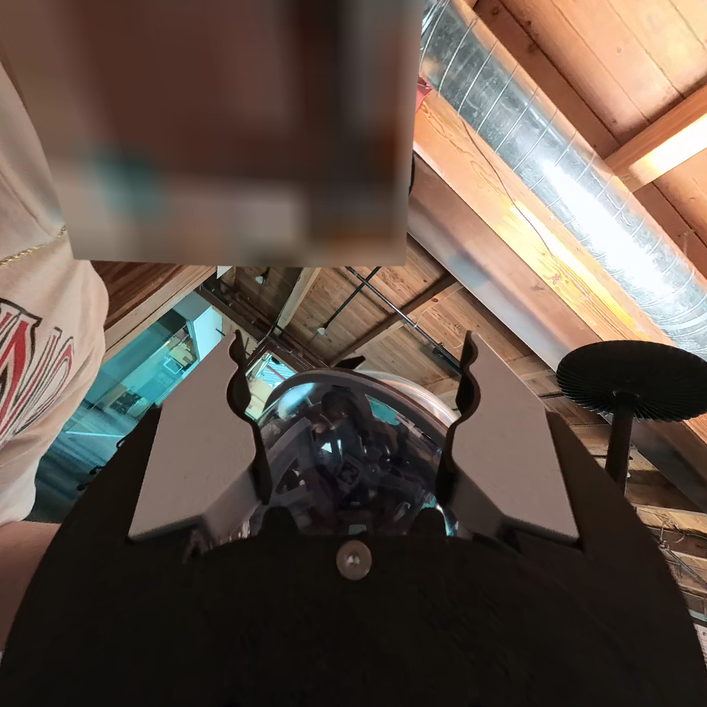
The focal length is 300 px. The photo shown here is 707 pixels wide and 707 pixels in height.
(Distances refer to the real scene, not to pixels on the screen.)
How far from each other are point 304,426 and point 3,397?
0.220 metres

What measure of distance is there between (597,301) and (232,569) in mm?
2405

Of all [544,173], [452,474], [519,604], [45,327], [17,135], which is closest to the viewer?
[519,604]

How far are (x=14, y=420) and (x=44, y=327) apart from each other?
0.071 m

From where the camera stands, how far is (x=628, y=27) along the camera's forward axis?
1404 millimetres

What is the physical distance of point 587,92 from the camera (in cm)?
161.6

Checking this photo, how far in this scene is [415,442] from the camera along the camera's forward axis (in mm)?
139

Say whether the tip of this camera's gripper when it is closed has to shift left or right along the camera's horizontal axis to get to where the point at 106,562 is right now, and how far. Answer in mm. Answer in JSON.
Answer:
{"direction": "left", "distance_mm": 44}

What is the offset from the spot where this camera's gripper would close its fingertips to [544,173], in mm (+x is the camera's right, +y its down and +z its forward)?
(850, -788, 1168)

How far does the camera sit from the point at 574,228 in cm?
144.0

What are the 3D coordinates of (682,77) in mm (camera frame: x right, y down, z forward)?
(1585, -1326, 1427)

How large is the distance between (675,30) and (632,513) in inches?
95.30

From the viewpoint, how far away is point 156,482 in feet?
0.214

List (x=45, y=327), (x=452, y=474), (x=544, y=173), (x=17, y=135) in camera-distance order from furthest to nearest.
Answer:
(x=544, y=173), (x=45, y=327), (x=17, y=135), (x=452, y=474)

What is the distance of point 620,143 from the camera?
1692 millimetres

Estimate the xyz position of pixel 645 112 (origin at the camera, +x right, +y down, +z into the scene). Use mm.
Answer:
(1541, -1269, 1565)

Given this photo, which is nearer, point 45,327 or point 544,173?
point 45,327

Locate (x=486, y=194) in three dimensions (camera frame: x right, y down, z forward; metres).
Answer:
(0.774, -0.924, 1.729)

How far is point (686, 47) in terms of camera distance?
4.470 feet

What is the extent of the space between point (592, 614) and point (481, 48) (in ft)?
5.713

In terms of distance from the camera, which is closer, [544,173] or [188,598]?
[188,598]

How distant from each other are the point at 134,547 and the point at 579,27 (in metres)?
2.470

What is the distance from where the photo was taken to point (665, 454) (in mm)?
2370

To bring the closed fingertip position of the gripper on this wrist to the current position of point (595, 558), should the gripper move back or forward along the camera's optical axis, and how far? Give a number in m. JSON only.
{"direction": "back", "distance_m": 0.099}

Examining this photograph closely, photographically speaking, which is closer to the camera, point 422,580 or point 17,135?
point 422,580

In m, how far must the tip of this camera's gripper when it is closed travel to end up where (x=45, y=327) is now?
0.241

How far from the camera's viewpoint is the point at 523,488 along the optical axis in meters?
0.065
